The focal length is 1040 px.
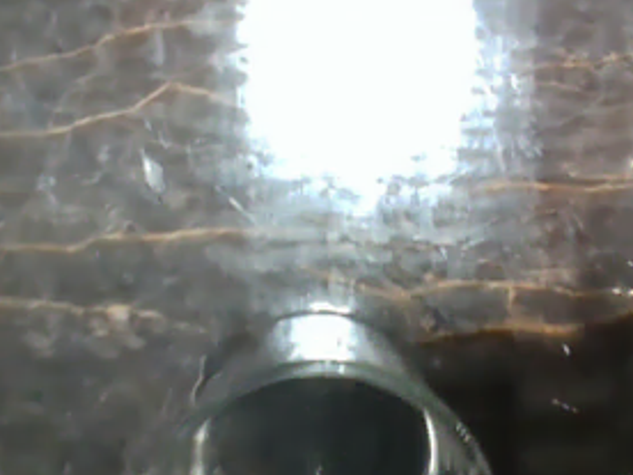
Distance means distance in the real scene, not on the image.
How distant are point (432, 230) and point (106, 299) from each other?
0.11 m

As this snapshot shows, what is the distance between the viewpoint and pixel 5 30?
13.40 inches

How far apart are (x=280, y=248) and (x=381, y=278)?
0.114ft

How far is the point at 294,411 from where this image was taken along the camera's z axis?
338mm

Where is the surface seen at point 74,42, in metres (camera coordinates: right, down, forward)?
(-0.078, -0.063, 0.341)

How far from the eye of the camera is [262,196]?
1.121 ft

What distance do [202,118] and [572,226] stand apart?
12.6 cm

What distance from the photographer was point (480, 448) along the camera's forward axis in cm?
34.3

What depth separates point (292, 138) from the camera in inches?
13.44

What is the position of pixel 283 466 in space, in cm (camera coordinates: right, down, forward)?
(-1.1, 7.4, 33.3)

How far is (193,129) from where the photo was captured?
13.43 inches

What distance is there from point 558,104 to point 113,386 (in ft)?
0.57

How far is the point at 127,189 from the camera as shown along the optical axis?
0.34 metres

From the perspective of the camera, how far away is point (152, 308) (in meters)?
0.34

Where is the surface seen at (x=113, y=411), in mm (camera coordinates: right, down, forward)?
(-68, 58, 344)

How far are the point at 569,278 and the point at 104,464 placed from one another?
0.547 feet

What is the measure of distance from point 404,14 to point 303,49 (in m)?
0.04

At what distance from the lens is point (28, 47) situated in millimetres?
341
